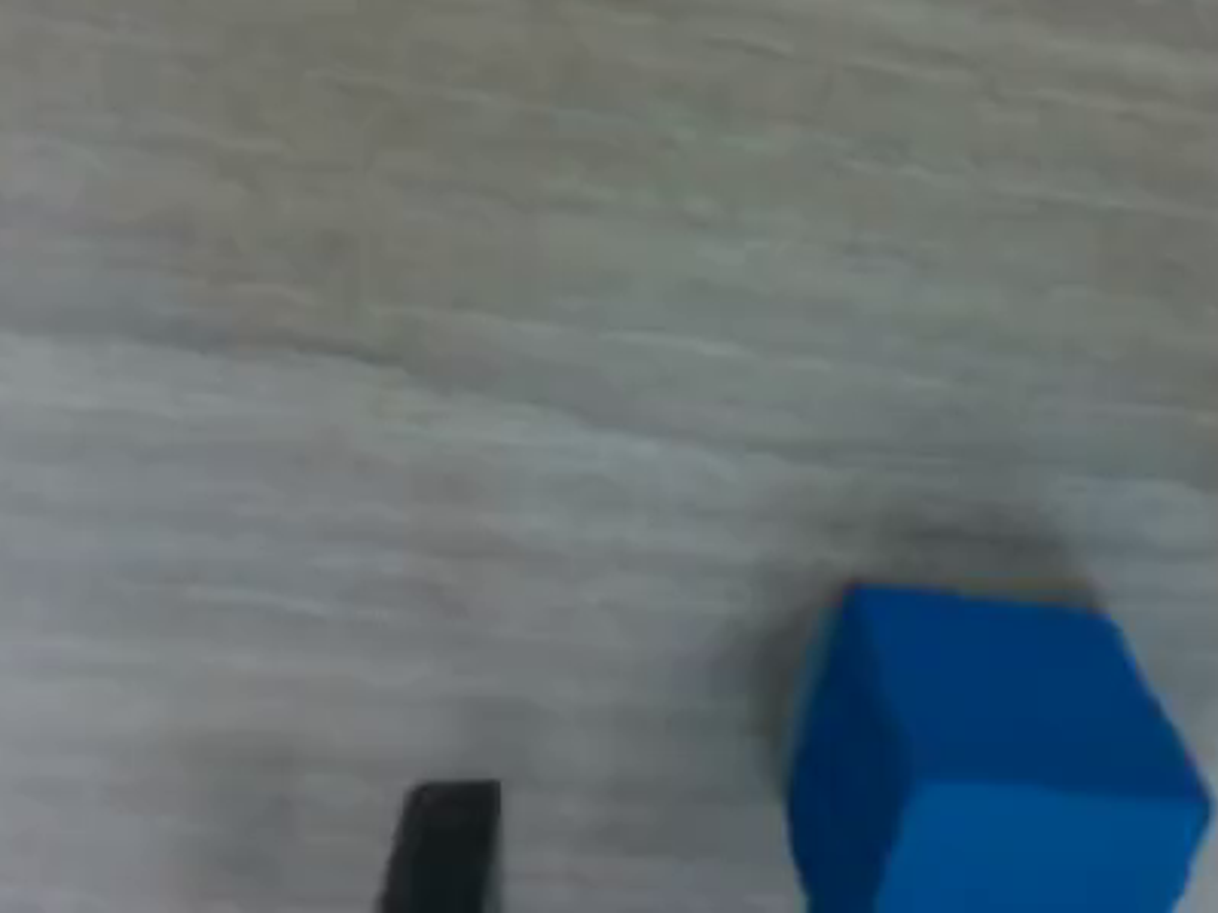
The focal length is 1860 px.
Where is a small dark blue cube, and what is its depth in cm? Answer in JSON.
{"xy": [990, 761], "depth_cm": 14.6}
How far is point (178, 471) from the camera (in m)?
0.15
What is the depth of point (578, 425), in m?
0.16
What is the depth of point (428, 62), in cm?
14.3
